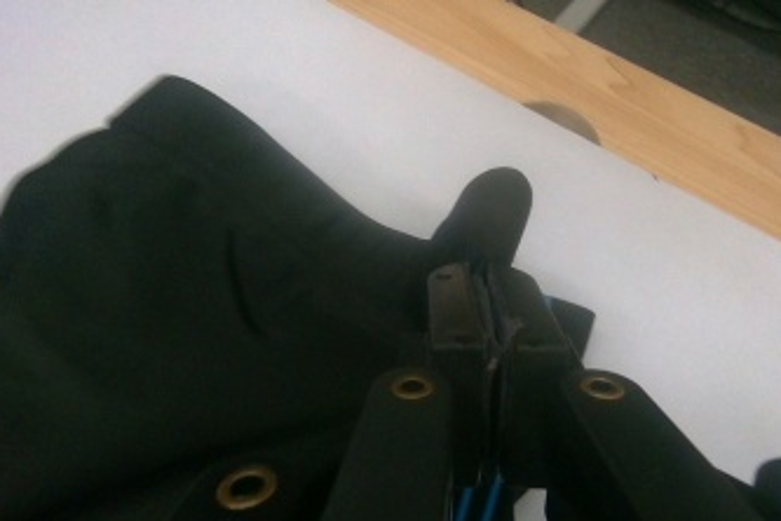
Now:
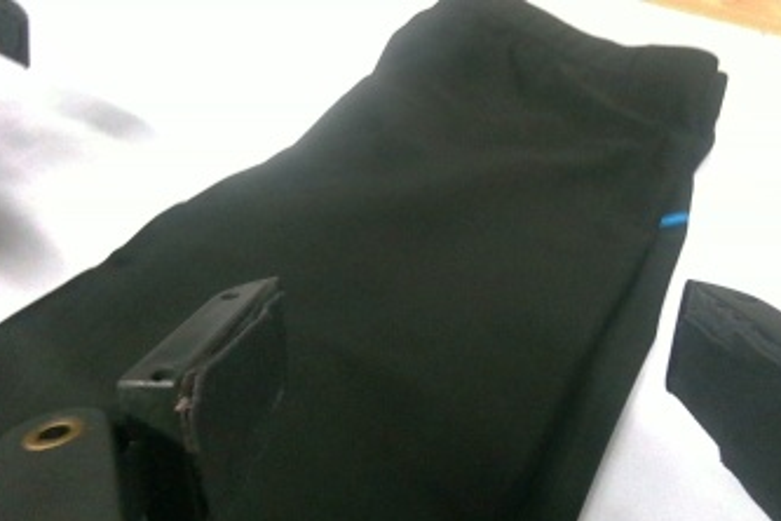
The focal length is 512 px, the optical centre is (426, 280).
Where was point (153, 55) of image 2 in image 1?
out of view
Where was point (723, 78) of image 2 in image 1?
[583, 331]
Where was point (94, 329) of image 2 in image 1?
out of view
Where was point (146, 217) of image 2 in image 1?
out of view
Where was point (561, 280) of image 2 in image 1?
out of view
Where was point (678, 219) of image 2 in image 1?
out of view
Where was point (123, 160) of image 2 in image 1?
out of view
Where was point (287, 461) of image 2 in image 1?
out of view
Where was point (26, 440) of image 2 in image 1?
on the gripper
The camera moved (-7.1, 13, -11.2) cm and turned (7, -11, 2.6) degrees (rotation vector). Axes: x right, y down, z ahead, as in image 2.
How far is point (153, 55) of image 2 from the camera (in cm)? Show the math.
Match in image 1: out of view, so can't triangulate
Depth by eye: about 31.8 cm
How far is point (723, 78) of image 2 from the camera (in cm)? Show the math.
Match in image 1: (583, 331)
Lens distortion: small
Without the rotation = (583, 331) rotated by (-7, 11, -2.6) degrees = (707, 392)
Parallax in y = 392 - 78 = 314 px
Pixels from centre = 392 - 280 = 112 px
Depth = (focal length * move down - pixels from centre * move ahead) / parallax = (512 * 13 - 112 * (-11.2)) / 314 = (6656 - (-1254.4)) / 314 = 7910.4 / 314 = 25.2 cm
